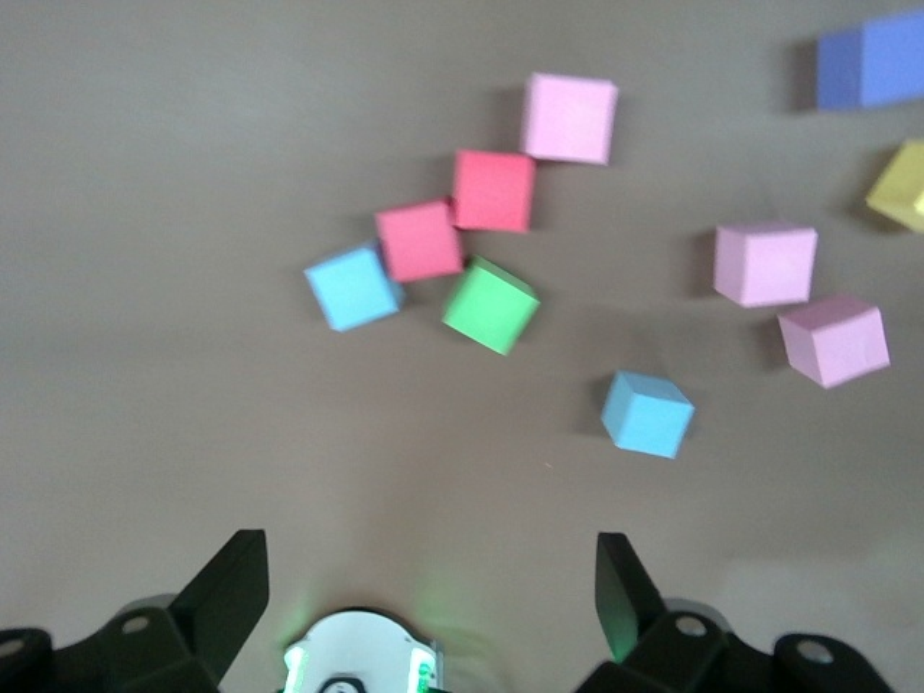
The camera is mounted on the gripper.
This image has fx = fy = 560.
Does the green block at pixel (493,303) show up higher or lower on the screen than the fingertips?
Higher.
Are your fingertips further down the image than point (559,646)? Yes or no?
No.
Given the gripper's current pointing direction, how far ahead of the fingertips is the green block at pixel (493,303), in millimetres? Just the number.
344
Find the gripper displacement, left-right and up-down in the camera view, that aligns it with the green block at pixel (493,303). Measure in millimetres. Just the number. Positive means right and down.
(33, -76)
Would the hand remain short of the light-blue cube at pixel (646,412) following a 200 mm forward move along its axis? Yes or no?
Yes.
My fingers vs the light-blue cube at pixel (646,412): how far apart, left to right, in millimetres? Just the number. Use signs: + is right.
182
